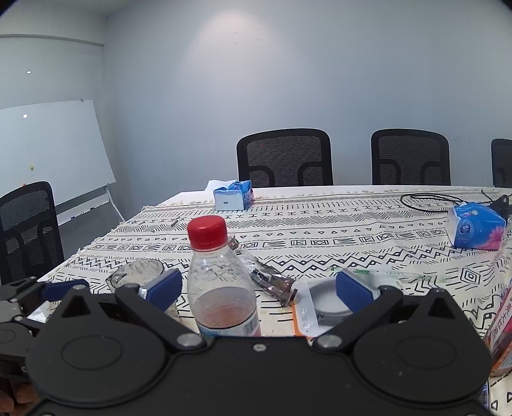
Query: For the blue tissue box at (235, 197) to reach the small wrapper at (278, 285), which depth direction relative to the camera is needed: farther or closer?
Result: closer
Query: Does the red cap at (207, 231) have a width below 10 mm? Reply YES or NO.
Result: NO
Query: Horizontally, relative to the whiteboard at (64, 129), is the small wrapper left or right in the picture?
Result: right
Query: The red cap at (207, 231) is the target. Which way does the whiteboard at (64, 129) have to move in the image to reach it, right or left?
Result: right
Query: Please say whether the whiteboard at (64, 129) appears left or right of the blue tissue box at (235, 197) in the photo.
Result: left
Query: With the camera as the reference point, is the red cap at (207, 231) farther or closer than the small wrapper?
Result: closer
